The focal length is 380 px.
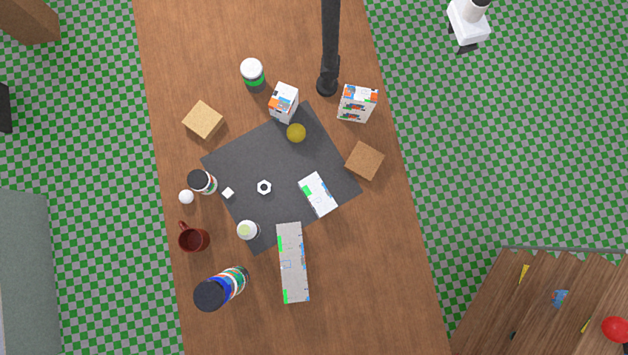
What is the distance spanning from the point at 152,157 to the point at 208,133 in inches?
41.98

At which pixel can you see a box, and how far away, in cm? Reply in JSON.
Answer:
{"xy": [357, 103], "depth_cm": 106.1}

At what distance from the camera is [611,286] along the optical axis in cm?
124.5

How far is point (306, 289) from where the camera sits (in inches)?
41.57

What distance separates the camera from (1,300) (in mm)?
1579

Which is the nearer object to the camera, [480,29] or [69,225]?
[480,29]

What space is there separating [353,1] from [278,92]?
462 millimetres

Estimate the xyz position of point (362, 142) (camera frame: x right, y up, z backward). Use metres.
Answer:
(0.149, 0.108, -1.166)

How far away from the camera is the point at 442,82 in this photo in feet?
7.161

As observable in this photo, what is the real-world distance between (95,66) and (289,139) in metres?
1.583

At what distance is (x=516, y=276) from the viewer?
185.7cm

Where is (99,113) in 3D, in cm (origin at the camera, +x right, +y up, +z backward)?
(-118.0, 35.2, -208.6)

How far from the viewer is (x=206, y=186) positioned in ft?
3.483

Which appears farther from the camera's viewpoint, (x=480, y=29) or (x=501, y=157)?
(x=501, y=157)

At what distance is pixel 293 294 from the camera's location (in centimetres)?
105.3

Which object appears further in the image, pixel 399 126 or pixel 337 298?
pixel 399 126

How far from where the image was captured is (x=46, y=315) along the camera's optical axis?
5.981ft

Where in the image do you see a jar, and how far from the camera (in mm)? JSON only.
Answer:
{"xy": [201, 182], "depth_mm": 1046}

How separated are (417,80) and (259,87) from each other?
1.292m
